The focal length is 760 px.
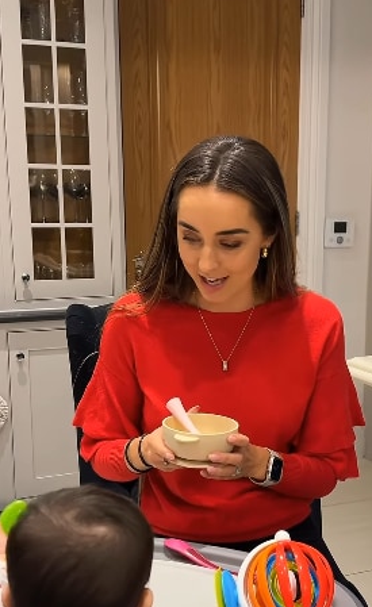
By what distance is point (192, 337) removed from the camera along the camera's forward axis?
1.30m

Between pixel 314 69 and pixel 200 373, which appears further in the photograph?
pixel 314 69

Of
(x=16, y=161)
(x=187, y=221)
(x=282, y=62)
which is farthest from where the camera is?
(x=282, y=62)

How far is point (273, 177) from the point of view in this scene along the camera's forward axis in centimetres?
123

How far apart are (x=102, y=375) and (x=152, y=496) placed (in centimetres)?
23

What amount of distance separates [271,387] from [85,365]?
0.59 m

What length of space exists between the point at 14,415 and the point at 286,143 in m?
1.66

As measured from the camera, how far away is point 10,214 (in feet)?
9.23

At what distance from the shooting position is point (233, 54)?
10.7ft

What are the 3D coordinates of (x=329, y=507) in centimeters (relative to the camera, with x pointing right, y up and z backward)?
(60, -85, -310)

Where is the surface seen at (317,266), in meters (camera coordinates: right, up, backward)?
(0.61, 0.17, -3.50)

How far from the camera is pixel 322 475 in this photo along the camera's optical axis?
1.25 metres

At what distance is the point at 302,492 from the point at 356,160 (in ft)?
8.33

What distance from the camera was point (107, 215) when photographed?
2.93 m

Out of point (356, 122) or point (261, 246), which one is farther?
point (356, 122)

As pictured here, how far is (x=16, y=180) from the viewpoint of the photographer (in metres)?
2.81

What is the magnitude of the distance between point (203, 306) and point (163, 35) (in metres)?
2.11

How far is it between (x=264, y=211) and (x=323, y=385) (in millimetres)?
316

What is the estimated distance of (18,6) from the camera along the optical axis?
2.73 metres

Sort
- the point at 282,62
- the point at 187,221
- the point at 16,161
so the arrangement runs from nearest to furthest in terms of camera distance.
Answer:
1. the point at 187,221
2. the point at 16,161
3. the point at 282,62

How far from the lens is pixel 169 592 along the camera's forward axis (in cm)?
101

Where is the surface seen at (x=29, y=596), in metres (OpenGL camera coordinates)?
(-0.15, -0.28, -0.72)

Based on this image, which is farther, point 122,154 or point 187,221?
point 122,154
